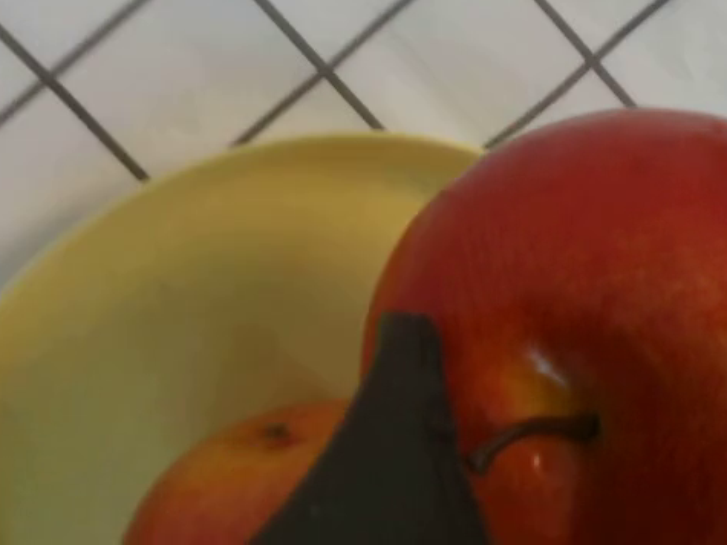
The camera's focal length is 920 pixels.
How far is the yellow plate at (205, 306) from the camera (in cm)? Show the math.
Actual span: about 5.6 cm
Edge pixels: (106, 215), (237, 419)
Span in pixels = sqrt((237 - 106)^2 + (419 - 215)^2) = 242 px
Depth = focal length * actual span / span in pixels = 920 * 5.6 / 242 = 21.3 cm
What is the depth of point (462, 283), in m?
0.110
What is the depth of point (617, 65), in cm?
20.8
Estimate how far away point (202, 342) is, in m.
0.210
